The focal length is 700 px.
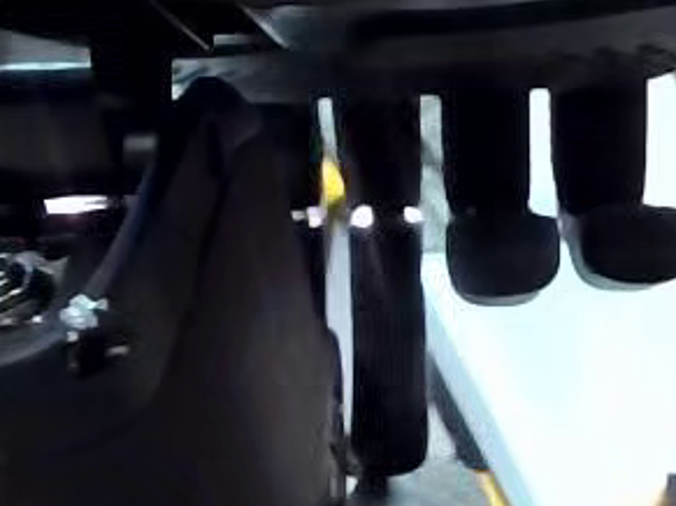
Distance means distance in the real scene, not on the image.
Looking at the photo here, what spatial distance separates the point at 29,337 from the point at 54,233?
1.2cm

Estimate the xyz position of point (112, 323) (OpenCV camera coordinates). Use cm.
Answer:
(-1.8, 0.6, 5.7)

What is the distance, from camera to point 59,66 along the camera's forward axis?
6.6 cm

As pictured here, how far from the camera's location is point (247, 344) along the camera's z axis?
0.07m

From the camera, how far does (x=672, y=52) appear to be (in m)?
0.07

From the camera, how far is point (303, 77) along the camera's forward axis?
8.1cm

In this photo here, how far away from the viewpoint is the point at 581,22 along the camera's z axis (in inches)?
2.52

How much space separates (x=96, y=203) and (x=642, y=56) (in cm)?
5.8

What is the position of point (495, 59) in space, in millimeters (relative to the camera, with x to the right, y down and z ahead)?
(17, -20, 72)

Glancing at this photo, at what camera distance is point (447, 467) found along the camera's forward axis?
11.4 centimetres

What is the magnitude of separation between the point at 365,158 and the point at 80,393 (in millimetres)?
67

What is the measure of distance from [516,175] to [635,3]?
2.81 inches

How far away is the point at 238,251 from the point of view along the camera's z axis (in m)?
0.07

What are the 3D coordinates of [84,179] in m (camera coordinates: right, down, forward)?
(-0.023, -0.007, 0.065)

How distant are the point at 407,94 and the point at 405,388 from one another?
0.06m

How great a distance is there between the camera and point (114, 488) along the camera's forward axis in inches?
2.45

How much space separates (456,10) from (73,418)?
0.154ft

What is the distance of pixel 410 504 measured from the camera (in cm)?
9.9
